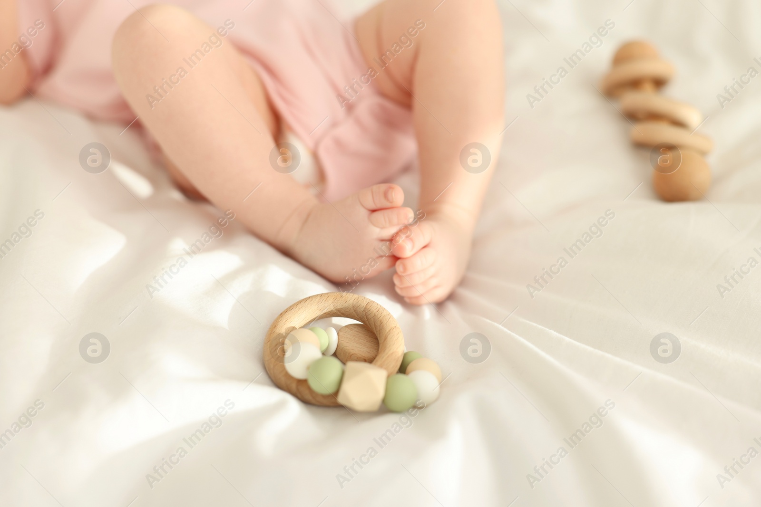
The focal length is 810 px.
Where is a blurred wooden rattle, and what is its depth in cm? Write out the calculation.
Location: (660, 121)
Opposite edges: (623, 45), (696, 197)
Size in the image = sqrt((696 - 623)^2 + (197 - 45)^2) = 169 px
True size ≈ 11.7 cm
Depth = focal length * true size / size in the image = 810 * 11.7 / 169 = 56.1 cm
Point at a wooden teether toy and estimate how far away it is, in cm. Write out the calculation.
Location: (351, 346)
Opposite edges: (267, 332), (437, 384)
Size in the image = sqrt((437 - 267)^2 + (384 - 332)^2) = 178 px
True size ≈ 8.7 cm
Depth = focal length * true size / size in the image = 810 * 8.7 / 178 = 39.6 cm
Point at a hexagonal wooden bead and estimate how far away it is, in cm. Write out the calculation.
Location: (362, 387)
Opposite edges: (355, 410), (370, 363)
Size in the image = sqrt((370 - 355)^2 + (410 - 363)^2) = 49 px
True size ≈ 2.3 cm
Depth = focal length * true size / size in the image = 810 * 2.3 / 49 = 38.0 cm
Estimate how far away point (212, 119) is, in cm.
46.4
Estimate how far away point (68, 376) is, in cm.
38.0
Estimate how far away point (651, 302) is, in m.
0.430
